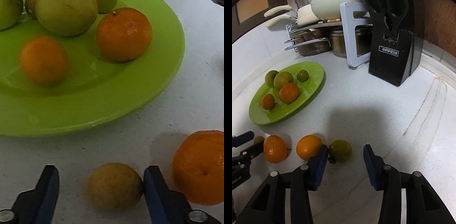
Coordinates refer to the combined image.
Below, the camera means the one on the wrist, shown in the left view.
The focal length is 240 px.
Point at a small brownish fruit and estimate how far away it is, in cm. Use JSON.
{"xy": [114, 186], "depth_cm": 11.0}
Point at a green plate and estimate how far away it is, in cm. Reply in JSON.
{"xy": [142, 87], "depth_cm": 15.1}
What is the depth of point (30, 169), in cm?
13.5
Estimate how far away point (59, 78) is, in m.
0.155
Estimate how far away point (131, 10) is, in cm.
16.3
